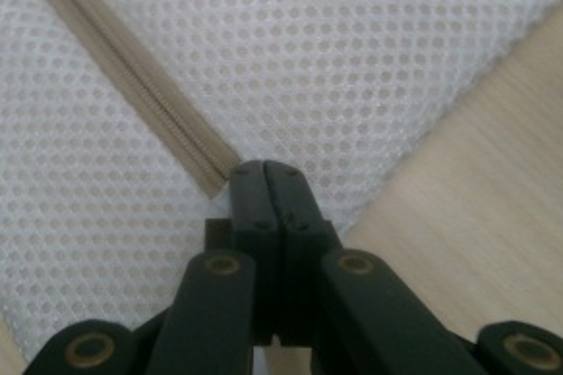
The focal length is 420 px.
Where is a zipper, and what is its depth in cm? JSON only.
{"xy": [134, 84], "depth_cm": 10.4}
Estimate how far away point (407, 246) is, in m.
0.11
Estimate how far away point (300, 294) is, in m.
0.07
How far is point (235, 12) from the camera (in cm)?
11.1
